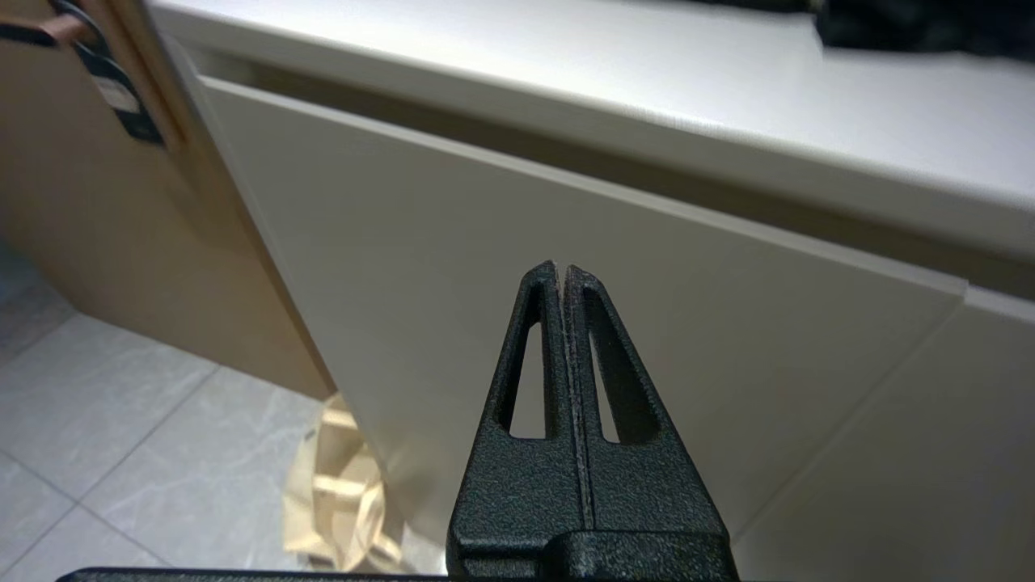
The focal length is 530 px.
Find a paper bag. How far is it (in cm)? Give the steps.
Position in the image: (340, 492)
Edges: (282, 527), (383, 479)
Span in the image = √((383 − 282)² + (527 − 479)²) = 112 px
True span ≈ 19.4 cm
Depth = focal length × true span ÷ span in the image = 530 × 19.4 ÷ 112 = 91.8 cm
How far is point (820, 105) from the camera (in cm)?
25.6
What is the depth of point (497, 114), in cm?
31.7
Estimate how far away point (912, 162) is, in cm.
23.2
